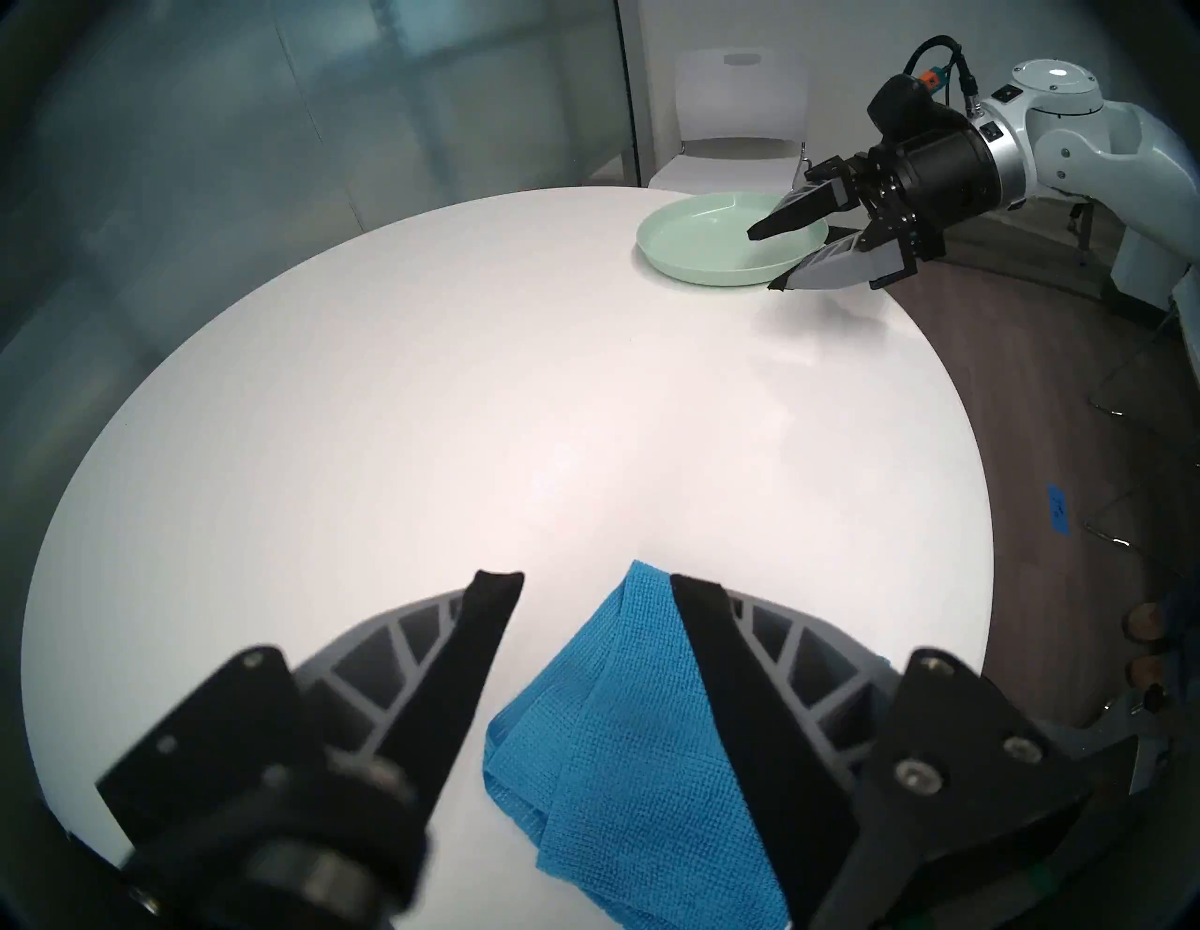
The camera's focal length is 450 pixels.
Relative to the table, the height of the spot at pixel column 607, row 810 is 16 mm.
